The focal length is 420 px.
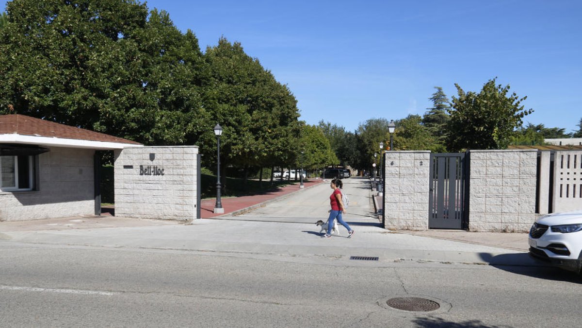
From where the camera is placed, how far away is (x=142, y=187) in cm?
1622

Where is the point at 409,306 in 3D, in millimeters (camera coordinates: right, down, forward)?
(1683, 2025, 6023)

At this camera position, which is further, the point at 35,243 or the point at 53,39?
the point at 53,39

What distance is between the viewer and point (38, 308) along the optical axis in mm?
5727

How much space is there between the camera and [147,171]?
16125mm

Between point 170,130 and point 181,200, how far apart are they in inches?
304

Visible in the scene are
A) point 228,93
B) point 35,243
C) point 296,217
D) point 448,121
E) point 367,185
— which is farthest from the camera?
point 367,185

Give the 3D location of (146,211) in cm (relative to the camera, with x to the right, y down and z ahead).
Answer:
(-554, 182, 1622)

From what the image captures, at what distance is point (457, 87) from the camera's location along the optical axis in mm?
22469

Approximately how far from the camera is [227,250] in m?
10.5

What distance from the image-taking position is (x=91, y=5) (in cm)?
2164

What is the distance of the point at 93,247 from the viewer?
10789mm

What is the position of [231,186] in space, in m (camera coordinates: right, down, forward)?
(-5.76, 2.15, 40.69)

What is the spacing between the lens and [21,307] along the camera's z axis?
18.9ft

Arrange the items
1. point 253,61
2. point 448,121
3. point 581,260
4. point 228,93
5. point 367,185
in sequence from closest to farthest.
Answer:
point 581,260 < point 448,121 < point 228,93 < point 253,61 < point 367,185

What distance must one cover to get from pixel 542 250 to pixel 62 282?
842 cm

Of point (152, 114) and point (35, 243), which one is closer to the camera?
point (35, 243)

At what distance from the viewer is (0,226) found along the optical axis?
44.3 feet

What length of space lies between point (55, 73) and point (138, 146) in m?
6.57

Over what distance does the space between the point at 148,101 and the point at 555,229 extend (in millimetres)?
18353

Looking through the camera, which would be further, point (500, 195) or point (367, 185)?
point (367, 185)

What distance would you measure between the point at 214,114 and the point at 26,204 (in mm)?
14500

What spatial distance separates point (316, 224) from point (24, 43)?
16.8m
